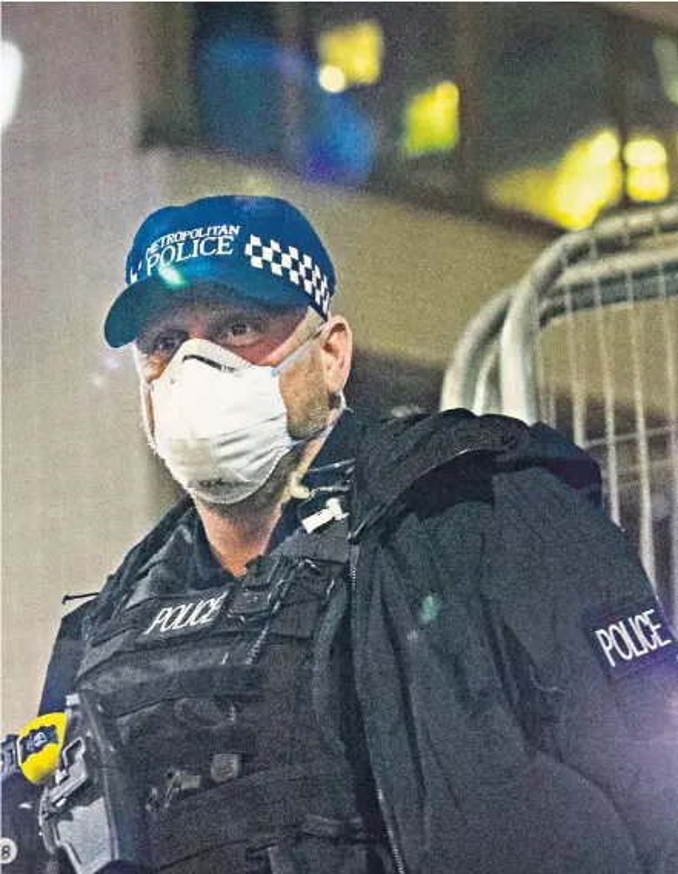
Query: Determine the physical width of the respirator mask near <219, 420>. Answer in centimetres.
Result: 14 cm
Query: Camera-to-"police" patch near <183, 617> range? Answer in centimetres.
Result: 203 cm
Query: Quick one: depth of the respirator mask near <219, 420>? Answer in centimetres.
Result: 203 cm
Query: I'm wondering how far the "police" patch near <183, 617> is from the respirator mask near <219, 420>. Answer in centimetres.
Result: 16 cm
